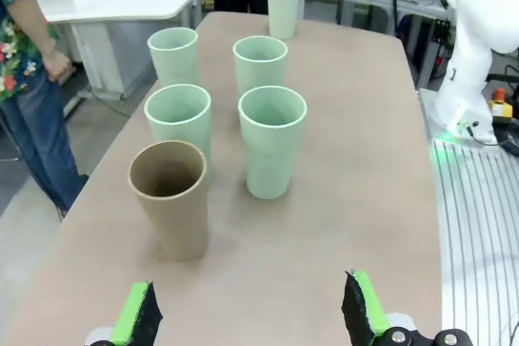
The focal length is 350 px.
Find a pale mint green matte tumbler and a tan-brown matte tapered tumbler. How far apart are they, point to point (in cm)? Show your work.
Pale mint green matte tumbler: pixel (272, 110), depth ~ 48.6 cm
Tan-brown matte tapered tumbler: pixel (169, 181), depth ~ 44.5 cm
Gap across the image ~ 17.6 cm
Depth gap = 48.6 - 44.5 = 4.1 cm
Straight-line distance = sqrt(gap across the image**2 + depth gap**2) = sqrt(17.6**2 + 4.1**2) = 18.1 cm
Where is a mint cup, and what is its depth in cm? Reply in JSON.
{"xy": [169, 52], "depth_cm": 55.4}
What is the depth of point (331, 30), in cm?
91.2
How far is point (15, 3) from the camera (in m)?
0.756
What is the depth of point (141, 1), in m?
1.174
